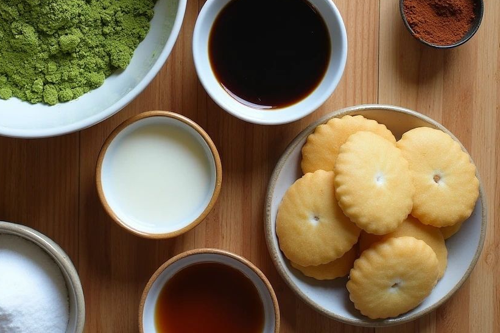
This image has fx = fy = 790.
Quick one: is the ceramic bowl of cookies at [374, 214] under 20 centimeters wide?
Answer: Yes.
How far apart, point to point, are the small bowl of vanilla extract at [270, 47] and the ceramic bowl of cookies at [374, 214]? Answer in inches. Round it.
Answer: 5
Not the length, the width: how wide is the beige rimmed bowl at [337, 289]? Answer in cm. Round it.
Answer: 14
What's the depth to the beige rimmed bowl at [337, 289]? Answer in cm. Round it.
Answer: 49
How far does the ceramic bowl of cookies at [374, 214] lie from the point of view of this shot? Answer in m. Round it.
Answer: 0.46
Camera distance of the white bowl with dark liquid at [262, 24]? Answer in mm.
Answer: 488
